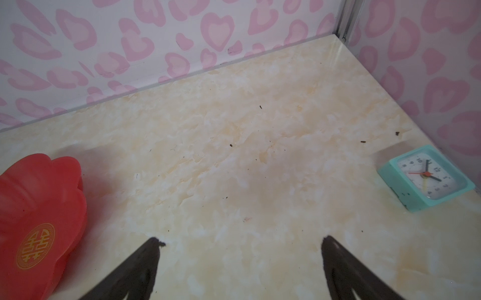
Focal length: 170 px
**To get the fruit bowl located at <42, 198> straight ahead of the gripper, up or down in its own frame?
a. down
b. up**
a

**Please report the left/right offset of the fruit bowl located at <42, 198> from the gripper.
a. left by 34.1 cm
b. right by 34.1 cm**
a

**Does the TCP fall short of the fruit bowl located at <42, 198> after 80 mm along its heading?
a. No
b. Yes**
b

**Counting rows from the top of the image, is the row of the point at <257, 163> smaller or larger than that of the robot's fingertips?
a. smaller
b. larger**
a

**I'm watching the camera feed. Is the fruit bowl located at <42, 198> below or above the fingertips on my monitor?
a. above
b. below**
a

